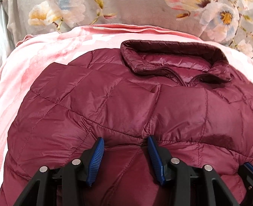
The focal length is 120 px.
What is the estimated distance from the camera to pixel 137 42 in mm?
229

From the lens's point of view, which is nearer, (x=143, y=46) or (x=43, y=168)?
(x=43, y=168)

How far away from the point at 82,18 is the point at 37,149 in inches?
18.60

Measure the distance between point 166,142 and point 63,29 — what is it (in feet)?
1.820

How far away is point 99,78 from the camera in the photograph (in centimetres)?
17.0

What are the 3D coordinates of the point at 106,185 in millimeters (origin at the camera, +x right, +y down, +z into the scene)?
(-15, 62, 71)

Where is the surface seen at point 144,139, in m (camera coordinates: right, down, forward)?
(0.018, 0.037, 0.114)

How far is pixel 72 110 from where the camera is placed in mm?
135

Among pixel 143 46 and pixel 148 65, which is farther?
pixel 143 46

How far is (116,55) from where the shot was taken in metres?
0.239

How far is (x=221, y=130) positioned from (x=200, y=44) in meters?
0.200

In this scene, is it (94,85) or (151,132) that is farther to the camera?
(94,85)

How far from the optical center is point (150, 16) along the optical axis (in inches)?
12.75

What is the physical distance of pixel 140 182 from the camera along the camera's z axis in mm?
70

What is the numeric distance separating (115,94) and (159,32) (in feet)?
1.174

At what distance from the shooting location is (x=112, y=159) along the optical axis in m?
0.098

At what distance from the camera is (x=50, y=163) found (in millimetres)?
89

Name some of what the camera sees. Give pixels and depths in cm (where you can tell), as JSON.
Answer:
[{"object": "maroon quilted jacket", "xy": [125, 103], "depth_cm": 13.7}, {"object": "grey floral cover", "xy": [125, 6]}, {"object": "pink blanket", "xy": [36, 61], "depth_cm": 25.0}]
